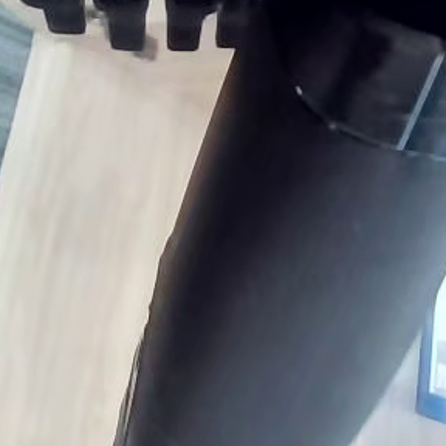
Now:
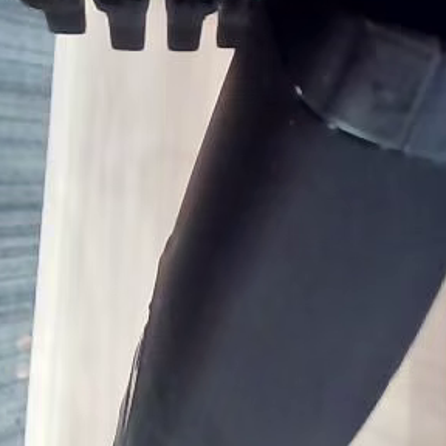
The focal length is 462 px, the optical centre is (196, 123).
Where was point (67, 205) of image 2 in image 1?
[2, 265]
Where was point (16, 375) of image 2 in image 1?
out of view
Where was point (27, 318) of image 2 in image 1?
out of view
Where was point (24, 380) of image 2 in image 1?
out of view
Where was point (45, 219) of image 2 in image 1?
out of view
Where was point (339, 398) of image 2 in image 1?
on the gripper
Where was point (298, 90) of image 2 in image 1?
on the gripper
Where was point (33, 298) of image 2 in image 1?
out of view
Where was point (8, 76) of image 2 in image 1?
out of view
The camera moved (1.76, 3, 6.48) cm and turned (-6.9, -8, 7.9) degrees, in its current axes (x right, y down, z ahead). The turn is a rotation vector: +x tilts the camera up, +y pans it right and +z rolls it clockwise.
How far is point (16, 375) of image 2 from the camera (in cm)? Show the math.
Match in image 1: out of view, so can't triangulate
Depth: about 52.2 cm
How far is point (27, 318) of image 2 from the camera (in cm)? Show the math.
Match in image 1: out of view, so can't triangulate
Depth: about 53.0 cm
